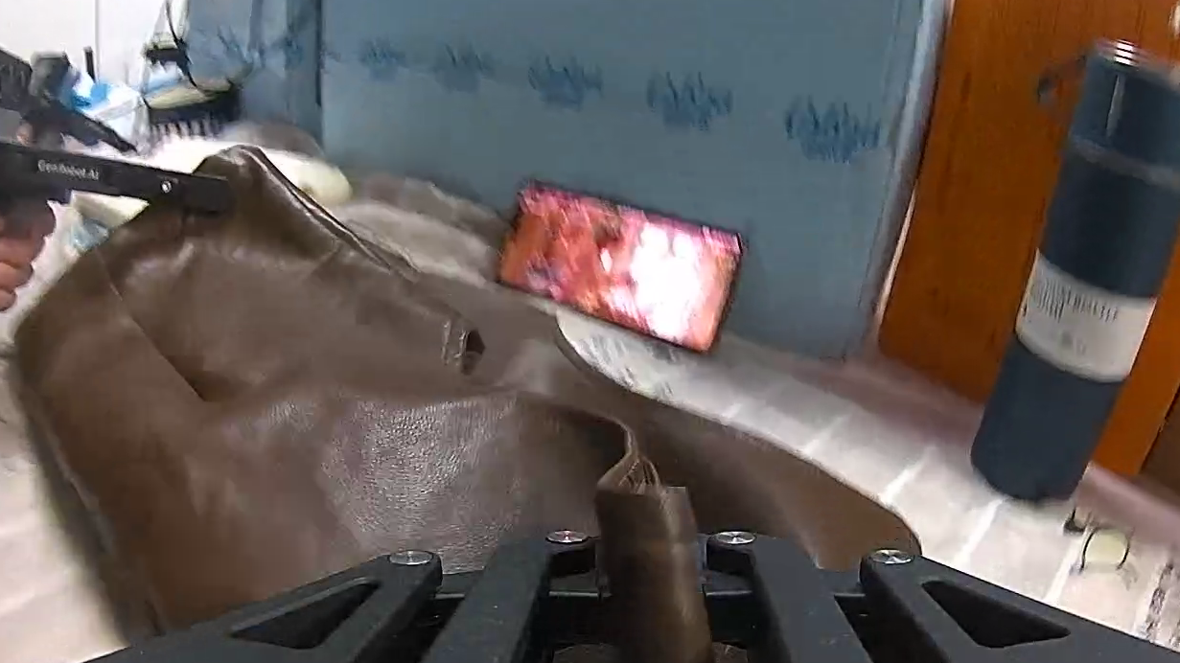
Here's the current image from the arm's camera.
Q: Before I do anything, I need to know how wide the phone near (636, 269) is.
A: 7.0 cm
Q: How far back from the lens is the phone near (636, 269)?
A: 42.5 cm
